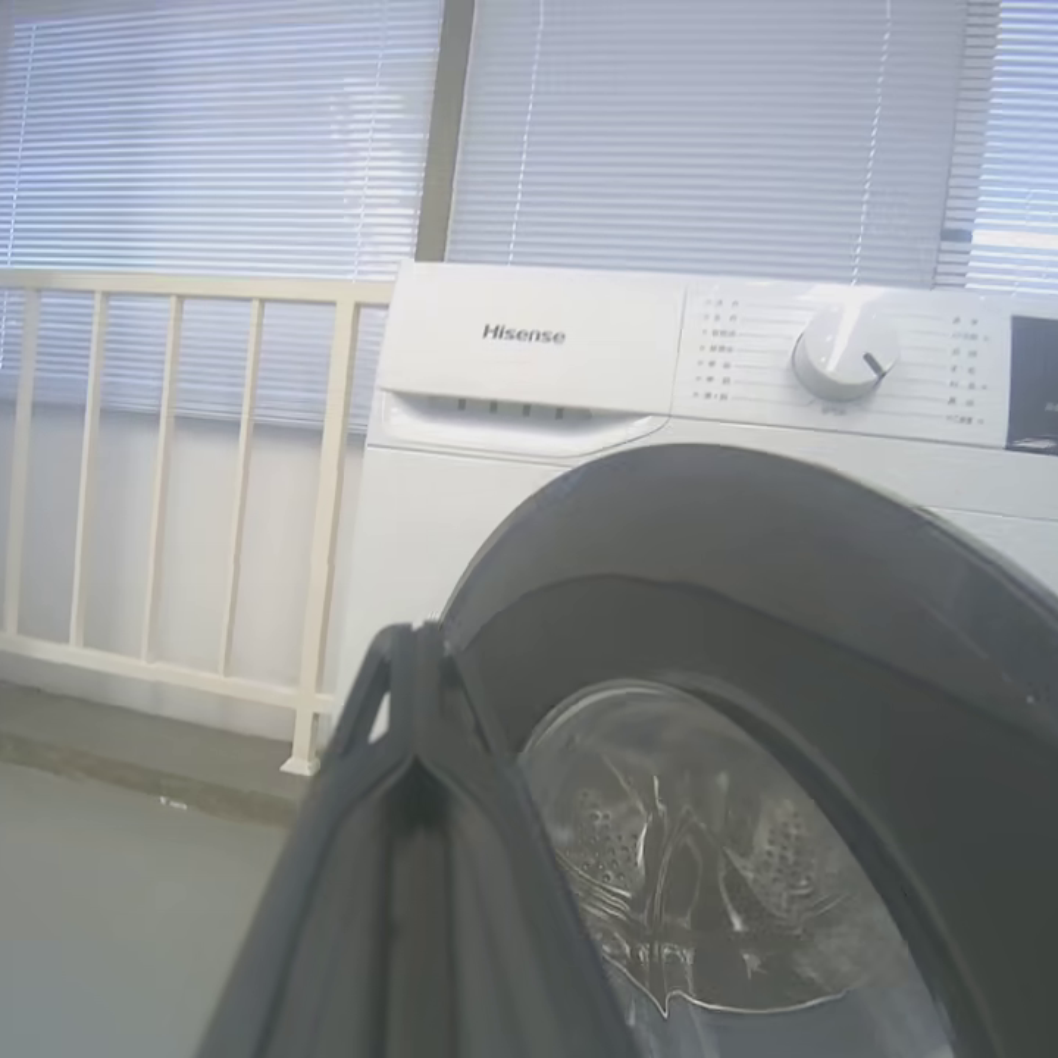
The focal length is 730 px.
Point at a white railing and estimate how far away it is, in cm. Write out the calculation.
Pixel: (303, 291)
Endpoints: (114, 674), (137, 275)
Size in pixels = √((137 - 114)² + (674 - 275)²) = 400 px
Real size ≈ 77.2 cm
Depth = focal length · real size / size in pixels = 730 · 77.2 / 400 = 140.9 cm
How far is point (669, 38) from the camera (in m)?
1.29
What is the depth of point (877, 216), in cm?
124.9
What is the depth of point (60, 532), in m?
1.44
